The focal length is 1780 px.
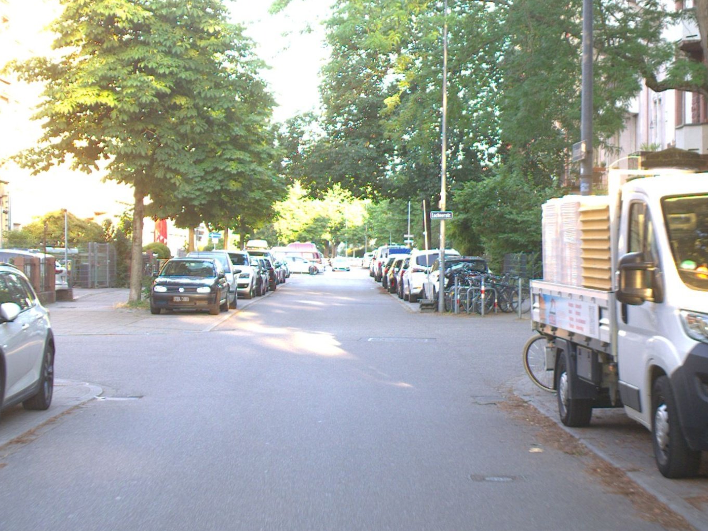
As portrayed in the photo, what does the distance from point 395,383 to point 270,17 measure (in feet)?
64.7

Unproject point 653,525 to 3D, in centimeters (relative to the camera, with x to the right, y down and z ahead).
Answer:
(175, 151, 1039)

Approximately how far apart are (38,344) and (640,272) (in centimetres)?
628

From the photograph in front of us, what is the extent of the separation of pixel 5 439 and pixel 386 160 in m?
58.4

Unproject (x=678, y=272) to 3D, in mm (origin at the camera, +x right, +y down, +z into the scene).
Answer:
(2238, 46, 12268)

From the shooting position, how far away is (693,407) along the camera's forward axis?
11959 millimetres

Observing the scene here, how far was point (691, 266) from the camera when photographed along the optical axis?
40.5 feet

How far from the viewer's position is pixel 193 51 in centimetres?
4614

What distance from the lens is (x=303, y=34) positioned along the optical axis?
39.9 meters

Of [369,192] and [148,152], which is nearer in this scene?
[148,152]

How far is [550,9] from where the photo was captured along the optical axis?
4556cm

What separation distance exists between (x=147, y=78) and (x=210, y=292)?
18.2ft

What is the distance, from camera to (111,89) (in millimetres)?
44692

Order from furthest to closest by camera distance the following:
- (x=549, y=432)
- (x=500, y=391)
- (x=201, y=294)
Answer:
(x=201, y=294), (x=500, y=391), (x=549, y=432)

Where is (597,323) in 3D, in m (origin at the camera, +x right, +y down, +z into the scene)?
(2.05, 0.49, 14.95)

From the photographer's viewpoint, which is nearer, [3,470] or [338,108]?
[3,470]

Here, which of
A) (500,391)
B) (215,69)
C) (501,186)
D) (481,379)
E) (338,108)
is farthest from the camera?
(338,108)

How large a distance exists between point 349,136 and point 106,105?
98.5 ft

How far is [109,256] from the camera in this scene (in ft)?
218

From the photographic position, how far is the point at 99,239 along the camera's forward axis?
6993 centimetres

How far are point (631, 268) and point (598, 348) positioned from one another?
1.59 meters

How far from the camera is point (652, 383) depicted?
12933 mm

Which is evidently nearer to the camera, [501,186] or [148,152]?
[148,152]
